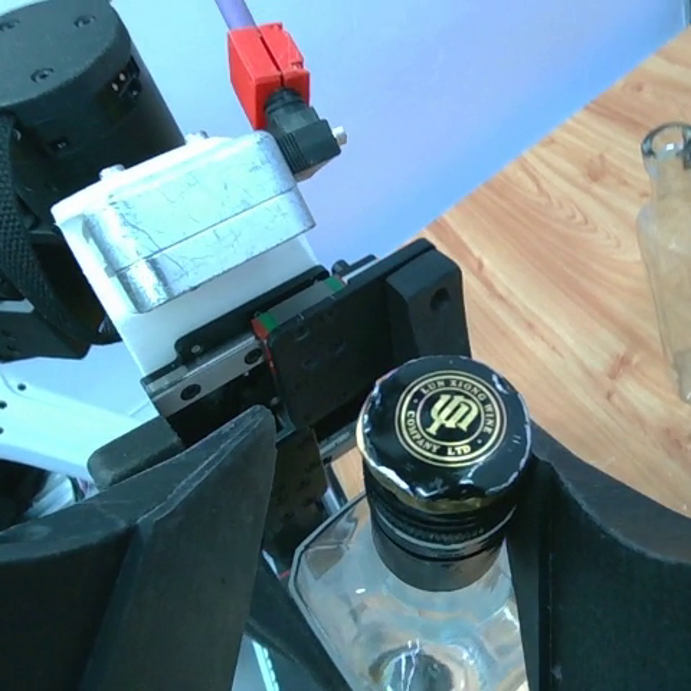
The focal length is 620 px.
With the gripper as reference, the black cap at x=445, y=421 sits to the right.
